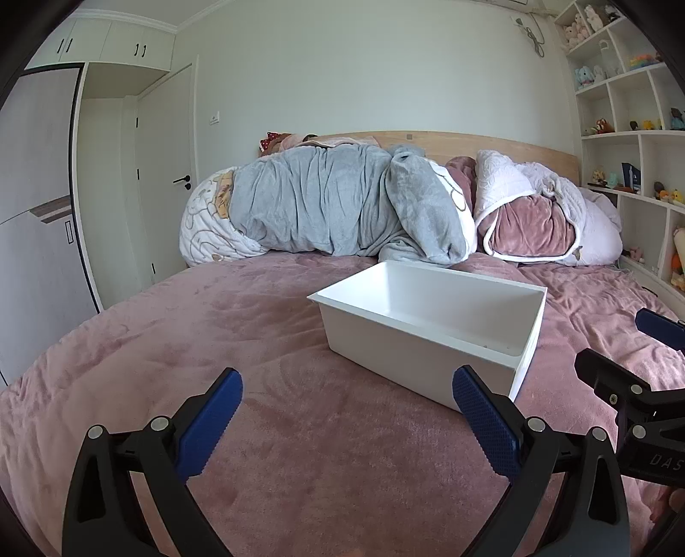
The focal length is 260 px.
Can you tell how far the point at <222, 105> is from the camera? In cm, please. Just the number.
132.4

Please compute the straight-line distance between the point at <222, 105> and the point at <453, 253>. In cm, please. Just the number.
179.0

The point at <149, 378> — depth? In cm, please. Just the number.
32.6

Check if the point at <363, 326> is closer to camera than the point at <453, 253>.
Yep

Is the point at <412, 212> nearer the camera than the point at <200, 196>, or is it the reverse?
point at <412, 212>

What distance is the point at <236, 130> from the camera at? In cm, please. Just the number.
138.5

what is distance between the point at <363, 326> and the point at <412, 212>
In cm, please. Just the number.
46.4

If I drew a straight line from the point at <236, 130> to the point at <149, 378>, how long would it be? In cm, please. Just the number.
167.0

